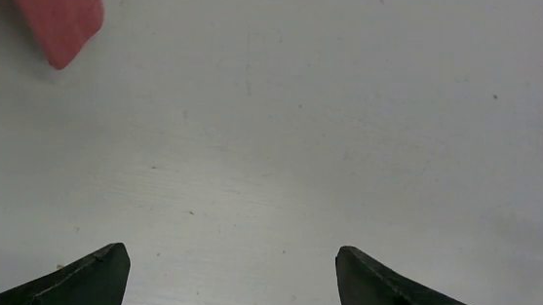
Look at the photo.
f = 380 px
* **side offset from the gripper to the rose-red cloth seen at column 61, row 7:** Left 0.110 meters.
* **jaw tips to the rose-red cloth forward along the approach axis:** 0.167 meters.
